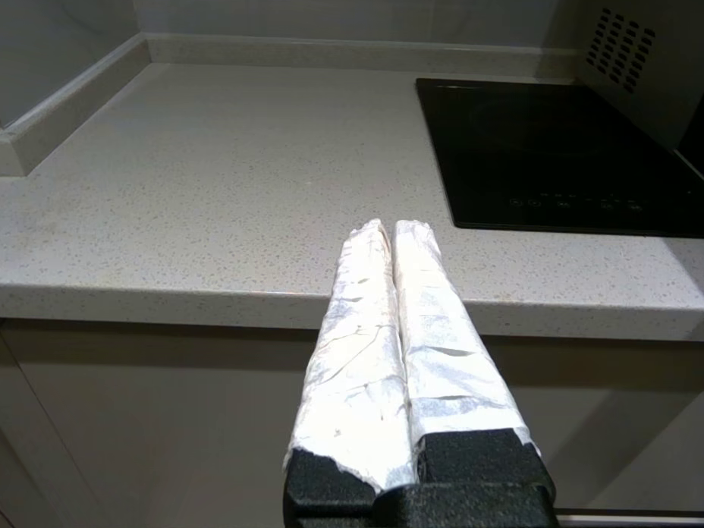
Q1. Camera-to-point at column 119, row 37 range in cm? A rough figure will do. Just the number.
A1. 82

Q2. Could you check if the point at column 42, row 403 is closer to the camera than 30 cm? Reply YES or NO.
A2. NO

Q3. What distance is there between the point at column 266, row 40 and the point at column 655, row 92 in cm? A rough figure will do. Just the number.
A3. 62

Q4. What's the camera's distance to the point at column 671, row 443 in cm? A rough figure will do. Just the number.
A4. 58

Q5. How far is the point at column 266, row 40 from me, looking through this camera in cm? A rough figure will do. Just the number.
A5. 88

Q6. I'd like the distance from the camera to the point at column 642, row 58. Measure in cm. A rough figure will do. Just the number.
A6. 66

